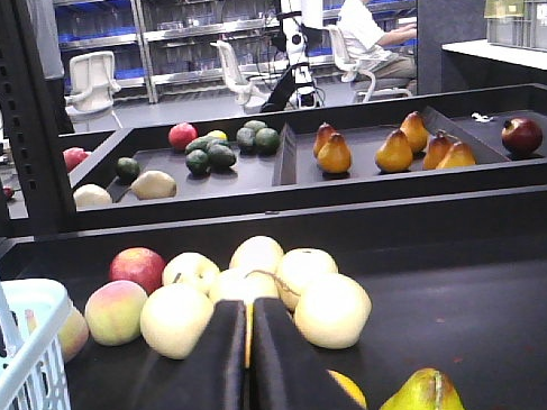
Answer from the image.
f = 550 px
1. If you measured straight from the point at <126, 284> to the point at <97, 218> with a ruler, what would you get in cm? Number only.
28.8
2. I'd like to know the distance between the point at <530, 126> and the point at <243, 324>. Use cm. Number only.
121.1
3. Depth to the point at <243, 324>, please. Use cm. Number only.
10.3
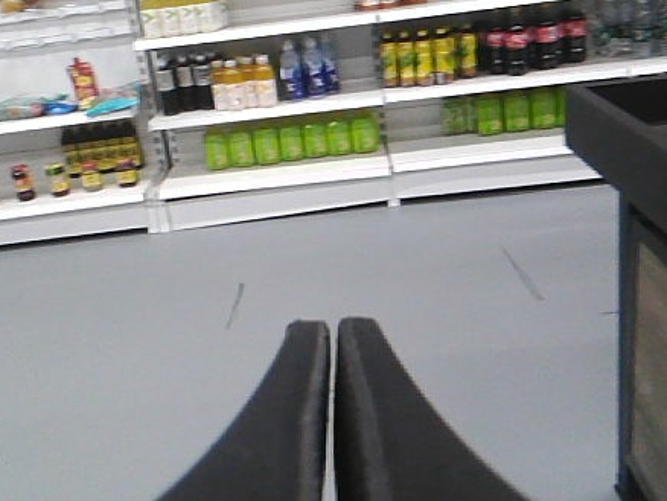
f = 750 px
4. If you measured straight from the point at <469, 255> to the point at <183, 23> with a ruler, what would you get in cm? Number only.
128.8
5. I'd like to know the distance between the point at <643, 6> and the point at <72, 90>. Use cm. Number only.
224.6
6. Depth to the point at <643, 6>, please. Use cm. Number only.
274.6
